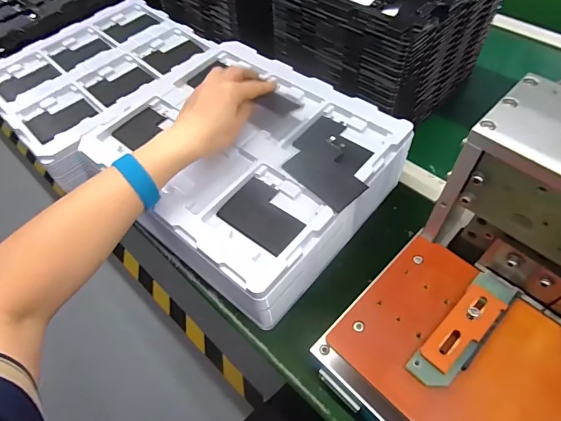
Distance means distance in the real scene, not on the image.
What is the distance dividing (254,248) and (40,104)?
1.406 ft

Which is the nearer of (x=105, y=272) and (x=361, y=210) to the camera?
(x=361, y=210)

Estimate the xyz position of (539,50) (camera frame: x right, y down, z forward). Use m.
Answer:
(0.469, -0.290, 0.678)

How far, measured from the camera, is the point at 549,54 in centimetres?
67.5

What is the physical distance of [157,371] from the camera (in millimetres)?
872

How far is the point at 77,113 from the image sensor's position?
54.9cm

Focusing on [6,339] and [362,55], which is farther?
[362,55]

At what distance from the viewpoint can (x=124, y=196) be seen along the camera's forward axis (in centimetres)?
34.3

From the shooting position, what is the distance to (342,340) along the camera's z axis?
310 millimetres

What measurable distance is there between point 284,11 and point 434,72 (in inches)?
8.68

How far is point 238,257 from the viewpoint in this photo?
36.8 cm

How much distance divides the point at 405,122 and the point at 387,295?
0.225 metres

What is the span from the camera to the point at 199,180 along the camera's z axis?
1.427 ft

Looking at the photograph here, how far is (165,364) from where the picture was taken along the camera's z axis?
0.930m

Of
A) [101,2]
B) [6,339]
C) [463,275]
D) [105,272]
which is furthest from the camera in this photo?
[105,272]

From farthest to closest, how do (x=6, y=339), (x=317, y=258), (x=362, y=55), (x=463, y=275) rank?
1. (x=362, y=55)
2. (x=317, y=258)
3. (x=463, y=275)
4. (x=6, y=339)

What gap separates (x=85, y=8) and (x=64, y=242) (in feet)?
1.957

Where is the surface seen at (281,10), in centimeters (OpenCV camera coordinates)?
(0.1, -27.3, 51.3)

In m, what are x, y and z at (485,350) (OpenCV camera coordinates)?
(0.160, 0.109, 0.293)

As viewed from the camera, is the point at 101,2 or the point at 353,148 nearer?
the point at 353,148

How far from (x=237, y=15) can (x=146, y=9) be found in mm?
227

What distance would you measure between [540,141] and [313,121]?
0.269m

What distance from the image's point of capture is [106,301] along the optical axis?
967 mm
